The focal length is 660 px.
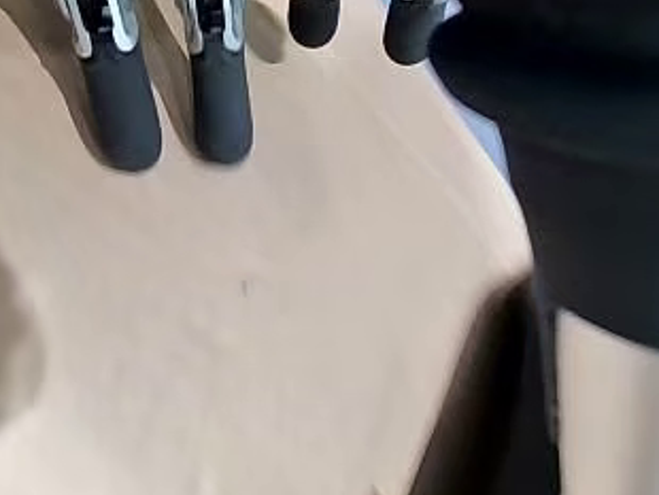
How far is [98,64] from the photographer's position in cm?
12.2

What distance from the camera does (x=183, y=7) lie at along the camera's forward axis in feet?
0.446

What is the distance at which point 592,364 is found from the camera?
0.242ft

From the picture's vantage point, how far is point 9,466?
4.49 inches

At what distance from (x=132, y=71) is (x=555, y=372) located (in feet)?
0.307

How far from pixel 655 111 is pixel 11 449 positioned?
11.1 cm

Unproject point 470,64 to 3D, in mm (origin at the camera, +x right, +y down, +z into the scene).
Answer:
(13, -17, 62)

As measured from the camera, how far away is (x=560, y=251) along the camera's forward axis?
69 mm

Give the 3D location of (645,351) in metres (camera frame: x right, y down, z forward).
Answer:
(0.029, 0.010, 0.068)

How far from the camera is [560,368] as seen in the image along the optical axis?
79mm

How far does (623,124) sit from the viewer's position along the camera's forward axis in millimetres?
55

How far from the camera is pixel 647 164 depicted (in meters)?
0.057

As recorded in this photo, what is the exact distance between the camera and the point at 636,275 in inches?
2.53

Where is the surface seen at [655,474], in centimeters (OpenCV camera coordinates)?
(3.3, 2.3, 7.5)
